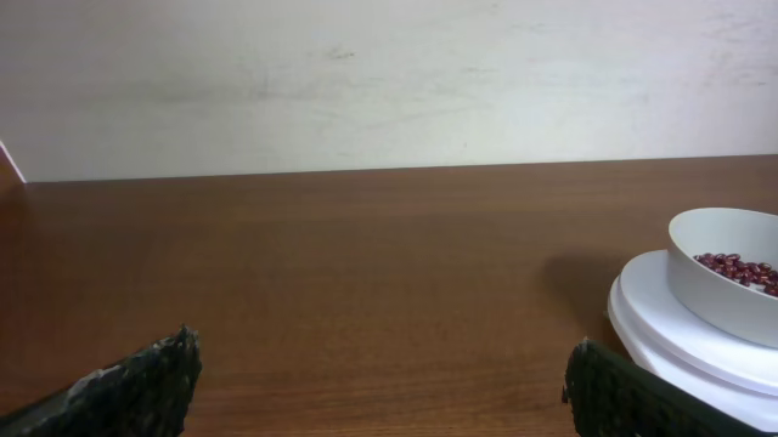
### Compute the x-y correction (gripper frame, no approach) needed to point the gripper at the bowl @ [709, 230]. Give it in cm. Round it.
right by 26, down by 8

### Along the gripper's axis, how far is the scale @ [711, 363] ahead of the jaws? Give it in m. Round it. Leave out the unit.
0.11

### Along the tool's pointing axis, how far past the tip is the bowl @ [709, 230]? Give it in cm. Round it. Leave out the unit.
21

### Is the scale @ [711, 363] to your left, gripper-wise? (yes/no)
No.

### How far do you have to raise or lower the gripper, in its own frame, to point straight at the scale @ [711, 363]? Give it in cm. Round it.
down by 12

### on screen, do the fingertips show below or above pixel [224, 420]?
Above.

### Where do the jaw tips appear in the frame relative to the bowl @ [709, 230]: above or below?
Below.

